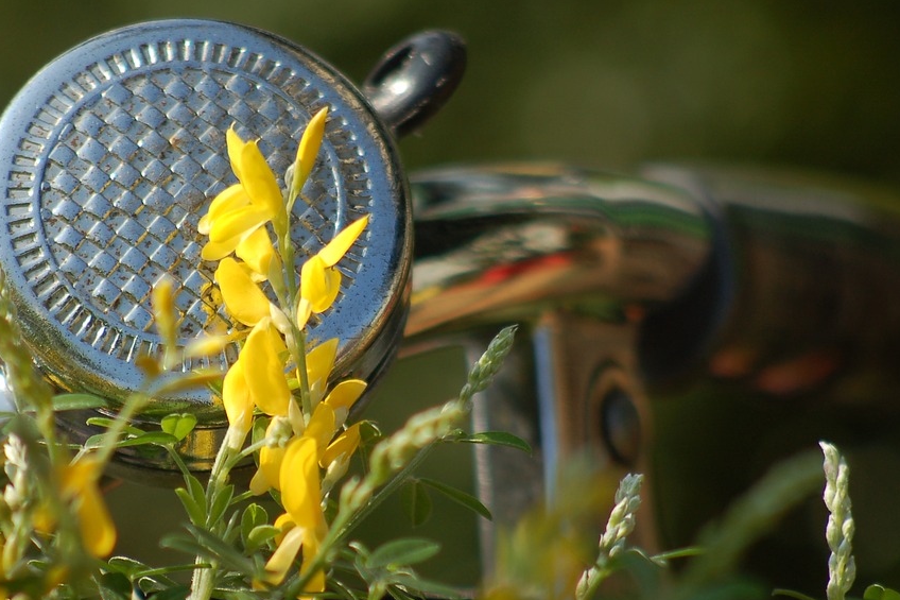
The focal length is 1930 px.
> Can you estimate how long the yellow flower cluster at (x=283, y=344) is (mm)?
The estimated length of the yellow flower cluster at (x=283, y=344) is 51 mm.
